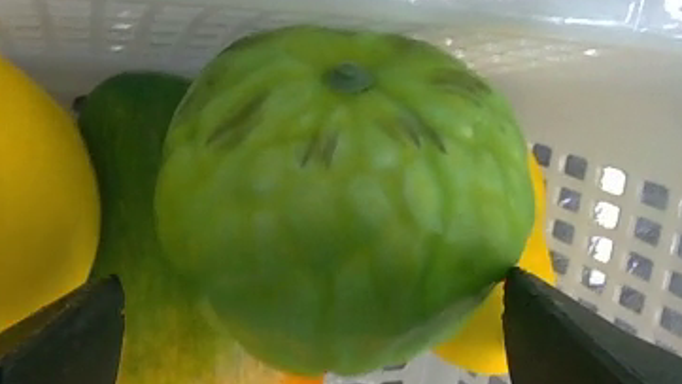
Counting only the direction the gripper points, the basket at (667,99) is ahead of the jaw tips by 6 centimeters.
The lateral offset of the basket at (667,99) from the gripper fingertips is 9 centimeters right.
